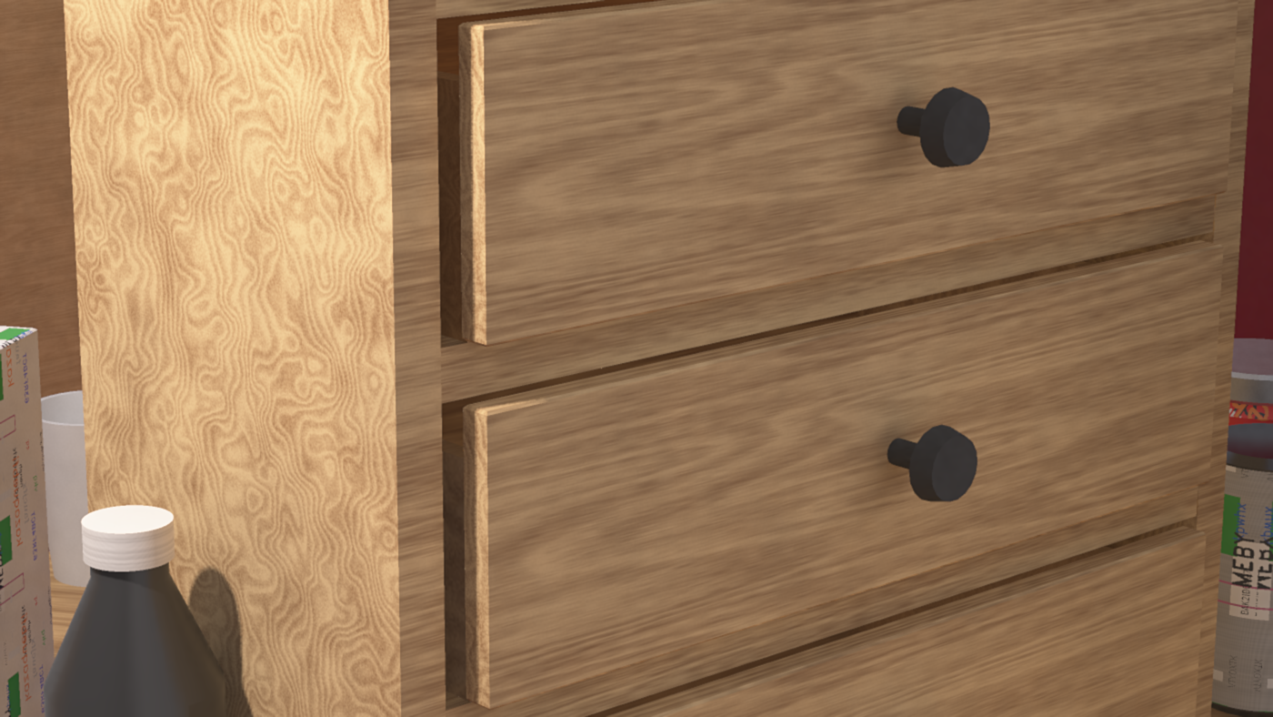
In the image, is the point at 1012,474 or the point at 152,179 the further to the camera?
the point at 1012,474

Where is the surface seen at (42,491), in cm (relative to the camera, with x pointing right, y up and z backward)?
(-23.7, -5.3, -110.7)

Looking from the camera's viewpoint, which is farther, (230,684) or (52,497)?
(52,497)

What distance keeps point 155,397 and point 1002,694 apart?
34.4cm

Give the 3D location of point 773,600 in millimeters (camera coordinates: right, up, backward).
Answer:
(48, -84, -967)

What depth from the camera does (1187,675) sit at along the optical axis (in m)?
1.15

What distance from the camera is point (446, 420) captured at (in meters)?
1.10

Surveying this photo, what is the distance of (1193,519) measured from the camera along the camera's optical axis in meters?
1.15

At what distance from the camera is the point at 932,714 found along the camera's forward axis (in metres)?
1.04

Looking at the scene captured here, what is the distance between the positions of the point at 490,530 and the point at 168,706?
0.419ft

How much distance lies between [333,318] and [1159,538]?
409 millimetres

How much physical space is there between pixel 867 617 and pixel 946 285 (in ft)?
0.41

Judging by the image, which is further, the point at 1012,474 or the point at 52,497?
the point at 52,497

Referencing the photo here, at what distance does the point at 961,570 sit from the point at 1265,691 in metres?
0.26

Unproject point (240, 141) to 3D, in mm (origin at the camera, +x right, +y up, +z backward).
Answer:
(-127, 70, -892)

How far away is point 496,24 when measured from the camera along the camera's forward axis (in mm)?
837

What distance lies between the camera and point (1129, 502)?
3.592ft

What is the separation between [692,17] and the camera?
88.7cm

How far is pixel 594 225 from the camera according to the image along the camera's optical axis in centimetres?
87.6

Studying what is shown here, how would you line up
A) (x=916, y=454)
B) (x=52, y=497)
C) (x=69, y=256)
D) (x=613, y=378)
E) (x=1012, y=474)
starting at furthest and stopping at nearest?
(x=69, y=256) → (x=52, y=497) → (x=1012, y=474) → (x=916, y=454) → (x=613, y=378)

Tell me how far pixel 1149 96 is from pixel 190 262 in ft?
1.22

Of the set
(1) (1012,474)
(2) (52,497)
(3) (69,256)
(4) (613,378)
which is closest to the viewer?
(4) (613,378)

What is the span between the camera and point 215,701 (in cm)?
92.3
